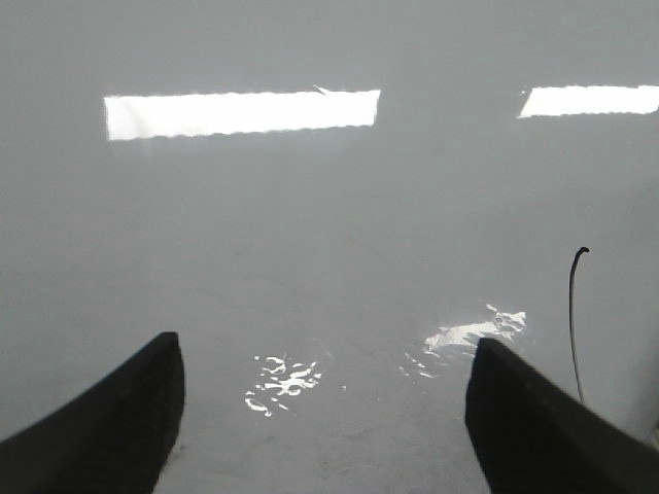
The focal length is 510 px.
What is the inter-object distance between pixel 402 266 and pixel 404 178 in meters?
0.048

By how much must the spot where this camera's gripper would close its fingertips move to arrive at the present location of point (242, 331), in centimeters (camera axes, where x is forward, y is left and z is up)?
(10.8, 3.8, -1.3)

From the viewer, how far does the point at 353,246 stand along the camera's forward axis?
25.3 centimetres

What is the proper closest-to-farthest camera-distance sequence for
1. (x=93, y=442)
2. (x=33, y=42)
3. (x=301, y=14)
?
(x=93, y=442) → (x=33, y=42) → (x=301, y=14)

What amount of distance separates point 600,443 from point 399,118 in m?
0.226

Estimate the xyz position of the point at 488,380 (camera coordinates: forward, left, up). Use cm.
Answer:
(10.5, -3.3, -3.2)

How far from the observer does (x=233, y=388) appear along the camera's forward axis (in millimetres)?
217

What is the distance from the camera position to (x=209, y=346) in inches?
8.57

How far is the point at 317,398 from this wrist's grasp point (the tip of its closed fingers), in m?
0.121

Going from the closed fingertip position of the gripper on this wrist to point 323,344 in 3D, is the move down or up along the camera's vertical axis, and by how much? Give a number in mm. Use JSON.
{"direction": "down", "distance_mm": 22}

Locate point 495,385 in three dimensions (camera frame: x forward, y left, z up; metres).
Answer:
(0.101, -0.033, -0.031)

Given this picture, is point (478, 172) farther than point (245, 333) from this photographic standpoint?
Yes

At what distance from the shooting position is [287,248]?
241 millimetres

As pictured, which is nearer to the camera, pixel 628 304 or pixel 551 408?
pixel 551 408

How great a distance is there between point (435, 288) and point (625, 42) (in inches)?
10.06

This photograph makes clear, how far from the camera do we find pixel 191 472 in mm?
204

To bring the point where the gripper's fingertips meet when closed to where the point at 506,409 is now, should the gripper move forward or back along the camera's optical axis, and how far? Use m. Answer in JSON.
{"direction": "back", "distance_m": 0.019}

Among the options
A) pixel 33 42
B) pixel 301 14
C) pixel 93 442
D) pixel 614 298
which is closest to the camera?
pixel 93 442

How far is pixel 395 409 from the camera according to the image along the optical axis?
239mm

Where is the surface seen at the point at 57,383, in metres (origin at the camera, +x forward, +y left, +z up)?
(0.195, 0.104, -0.060)

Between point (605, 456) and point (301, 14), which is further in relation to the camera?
point (301, 14)

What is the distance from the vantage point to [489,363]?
0.105 m

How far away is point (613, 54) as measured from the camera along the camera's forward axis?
36.4 cm

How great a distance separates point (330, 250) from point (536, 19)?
0.226 meters

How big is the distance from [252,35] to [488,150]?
148 millimetres

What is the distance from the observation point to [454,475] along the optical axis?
0.240 m

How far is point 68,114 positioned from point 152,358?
161 mm
